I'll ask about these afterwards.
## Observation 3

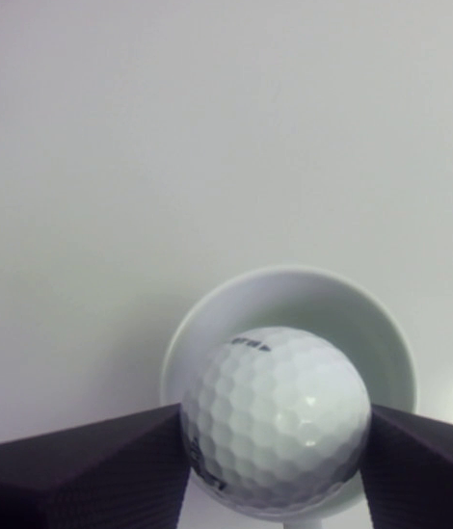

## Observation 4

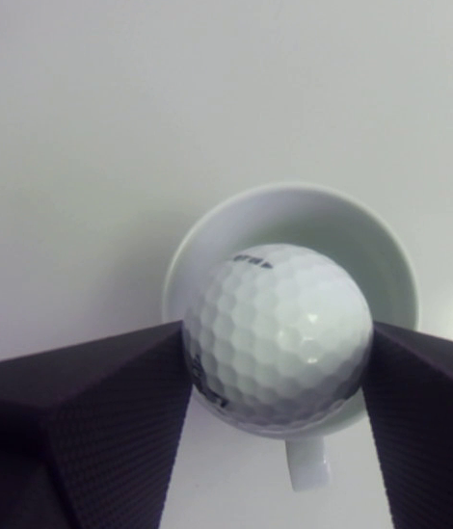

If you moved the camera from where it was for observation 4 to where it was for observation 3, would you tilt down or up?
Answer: up
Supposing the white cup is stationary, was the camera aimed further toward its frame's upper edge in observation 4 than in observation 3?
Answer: no
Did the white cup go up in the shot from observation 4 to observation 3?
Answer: no
